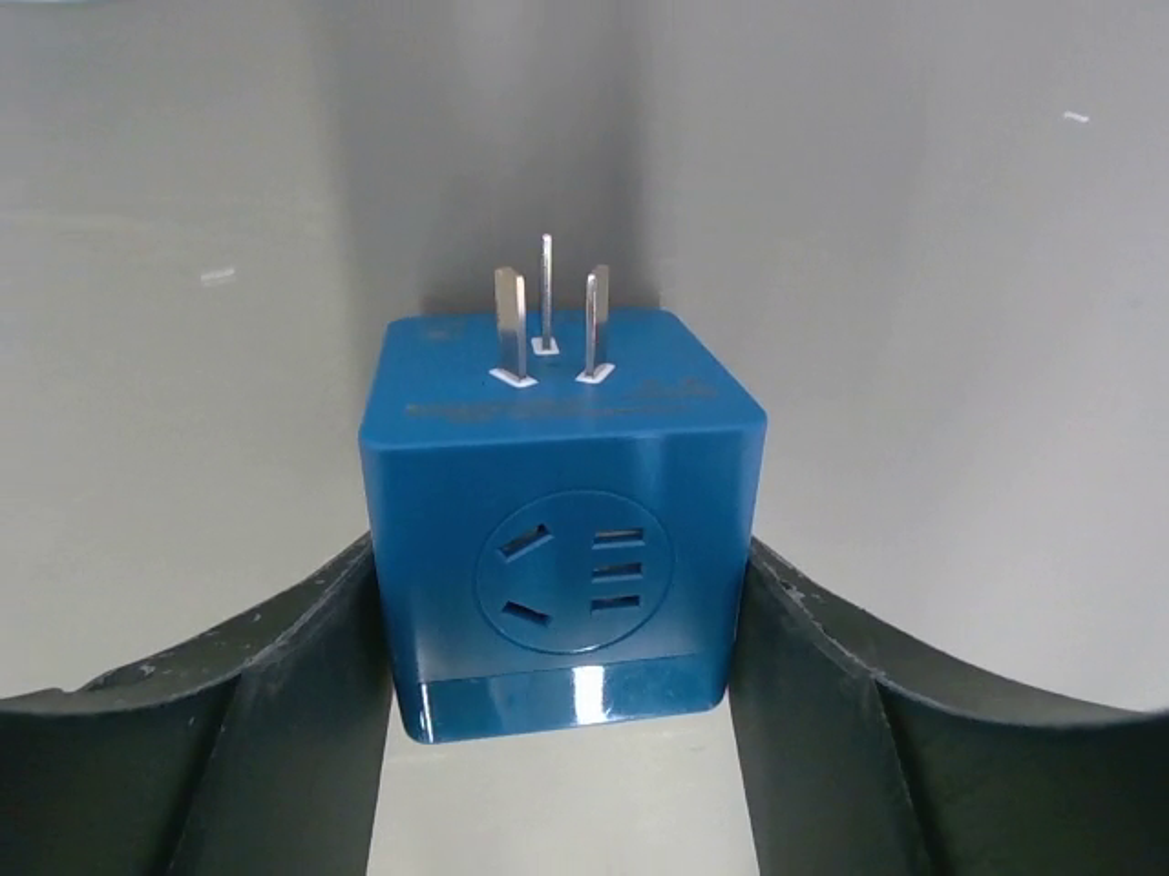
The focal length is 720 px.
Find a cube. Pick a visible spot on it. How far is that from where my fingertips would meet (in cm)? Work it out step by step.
Where the fingertips would meet: at (566, 541), depth: about 14.9 cm
Cube: at (563, 530), depth: about 10.6 cm
Ahead = object depth - fingertip depth = 10.6 - 14.9 = -4.3 cm
Right of the fingertips: about 0.1 cm
Down from the fingertips: about -0.7 cm
Distance = sqrt(ahead^2 + right^2 + down^2) = sqrt((-4.3)^2 + 0.1^2 + (-0.7)^2) = 4.4 cm
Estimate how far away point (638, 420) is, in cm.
10.4
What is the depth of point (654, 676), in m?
0.121
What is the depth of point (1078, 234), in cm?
16.3
